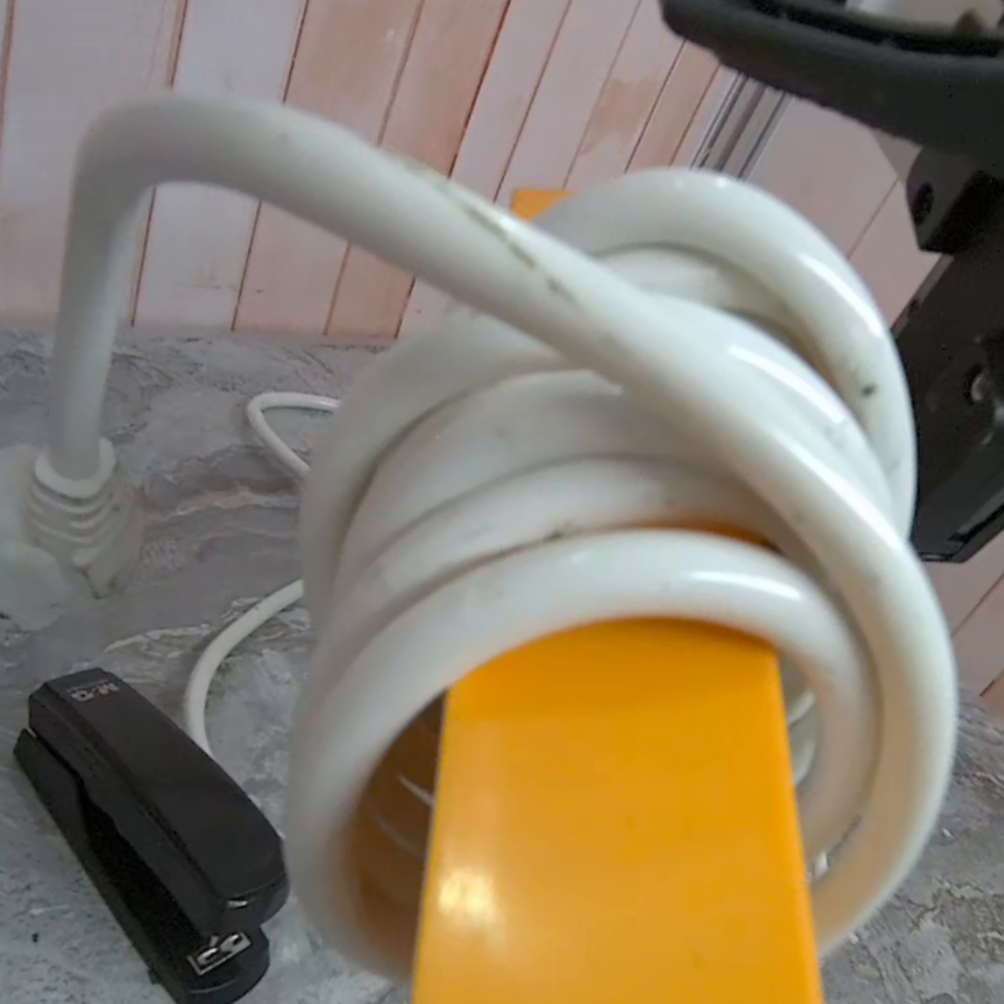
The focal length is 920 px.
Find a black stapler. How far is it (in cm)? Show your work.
Pixel: (151, 801)
Edges: (68, 675), (261, 978)
Size in the image = √((261 − 68)² + (978 − 675)²) = 359 px
Actual size ≈ 10.5 cm
Depth = focal length × actual size ÷ size in the image = 920 × 10.5 ÷ 359 = 26.9 cm
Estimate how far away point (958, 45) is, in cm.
12.1
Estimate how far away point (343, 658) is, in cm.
7.9
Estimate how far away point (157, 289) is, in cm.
50.7
